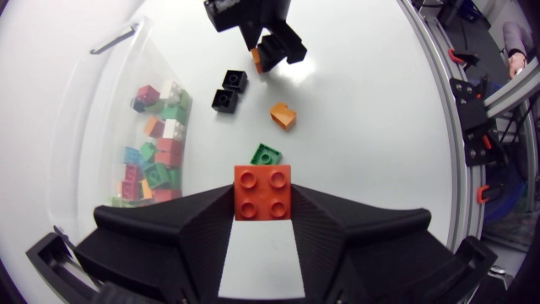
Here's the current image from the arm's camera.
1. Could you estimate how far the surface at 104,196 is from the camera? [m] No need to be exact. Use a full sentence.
In this image, the depth of the surface at 104,196 is roughly 0.12 m.
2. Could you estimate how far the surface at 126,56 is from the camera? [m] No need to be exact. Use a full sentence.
In this image, the depth of the surface at 126,56 is roughly 0.14 m.
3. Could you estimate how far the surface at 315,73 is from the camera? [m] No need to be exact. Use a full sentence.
In this image, the depth of the surface at 315,73 is roughly 0.29 m.
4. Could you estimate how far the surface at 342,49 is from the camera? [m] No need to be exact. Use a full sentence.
In this image, the depth of the surface at 342,49 is roughly 0.30 m.
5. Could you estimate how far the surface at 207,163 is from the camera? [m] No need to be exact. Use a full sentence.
In this image, the depth of the surface at 207,163 is roughly 0.29 m.
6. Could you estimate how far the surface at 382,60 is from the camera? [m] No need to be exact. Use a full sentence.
In this image, the depth of the surface at 382,60 is roughly 0.28 m.
